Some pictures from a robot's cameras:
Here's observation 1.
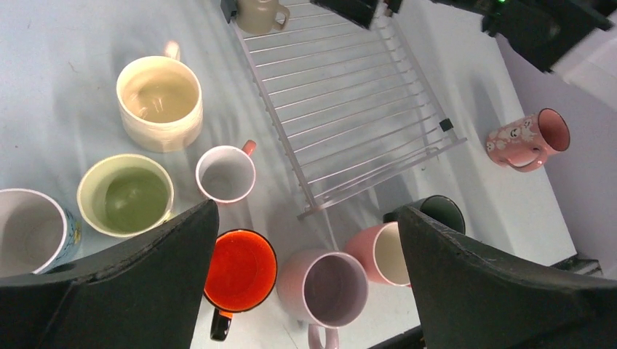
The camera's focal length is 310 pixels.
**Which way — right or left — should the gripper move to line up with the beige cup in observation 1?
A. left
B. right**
A.

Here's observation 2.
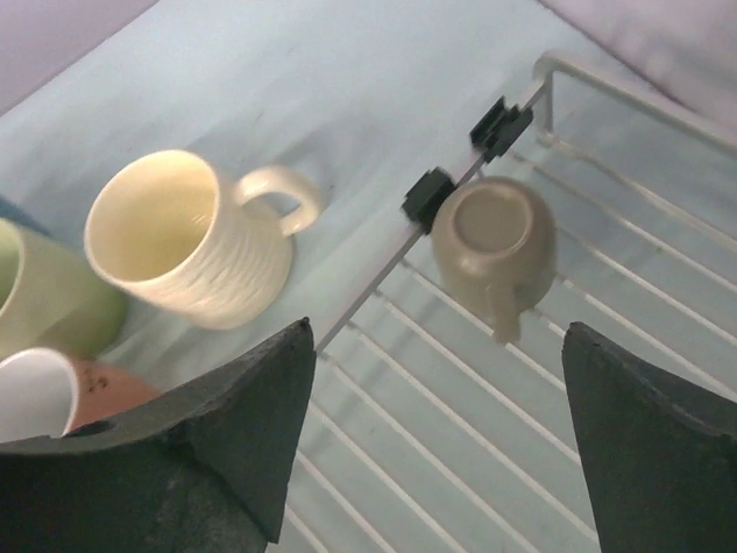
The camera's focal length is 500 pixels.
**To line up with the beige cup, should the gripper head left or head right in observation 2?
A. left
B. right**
B.

